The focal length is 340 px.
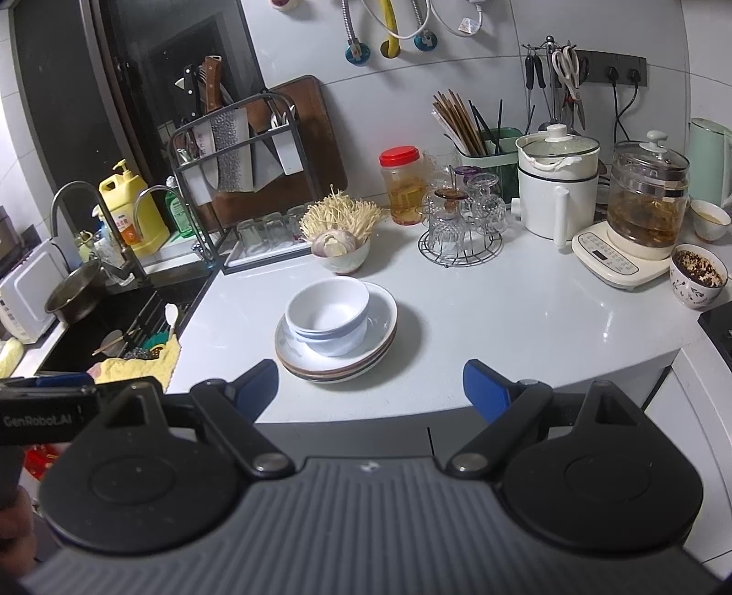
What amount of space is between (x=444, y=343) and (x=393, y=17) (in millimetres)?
639

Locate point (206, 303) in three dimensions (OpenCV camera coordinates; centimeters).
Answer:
(-37.5, 5.1, 71.1)

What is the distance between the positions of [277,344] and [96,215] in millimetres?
1073

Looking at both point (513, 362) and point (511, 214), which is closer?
point (513, 362)

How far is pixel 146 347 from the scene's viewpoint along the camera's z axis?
0.751 meters

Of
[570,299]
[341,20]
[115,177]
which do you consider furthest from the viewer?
[115,177]

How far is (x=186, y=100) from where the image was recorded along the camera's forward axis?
554mm

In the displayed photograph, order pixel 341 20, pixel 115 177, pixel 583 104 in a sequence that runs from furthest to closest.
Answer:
pixel 115 177, pixel 583 104, pixel 341 20

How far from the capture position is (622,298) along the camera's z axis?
1.440ft

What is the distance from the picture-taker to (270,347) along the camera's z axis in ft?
1.797

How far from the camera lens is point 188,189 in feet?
2.194

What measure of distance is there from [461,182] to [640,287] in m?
0.388

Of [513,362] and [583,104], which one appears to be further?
[583,104]

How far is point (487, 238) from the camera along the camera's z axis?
0.619 metres

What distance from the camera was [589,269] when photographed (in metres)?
0.510

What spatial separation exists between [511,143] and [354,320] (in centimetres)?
56.9

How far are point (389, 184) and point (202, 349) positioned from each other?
53.1cm

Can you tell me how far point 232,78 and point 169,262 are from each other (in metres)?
0.615

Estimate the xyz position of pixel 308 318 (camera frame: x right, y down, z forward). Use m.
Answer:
(-0.094, 0.056, 0.505)

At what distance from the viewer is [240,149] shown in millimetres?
633

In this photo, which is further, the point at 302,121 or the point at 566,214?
the point at 302,121

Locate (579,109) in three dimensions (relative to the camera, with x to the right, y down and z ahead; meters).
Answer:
(0.468, -0.384, 0.580)

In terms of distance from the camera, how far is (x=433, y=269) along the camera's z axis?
0.620 m
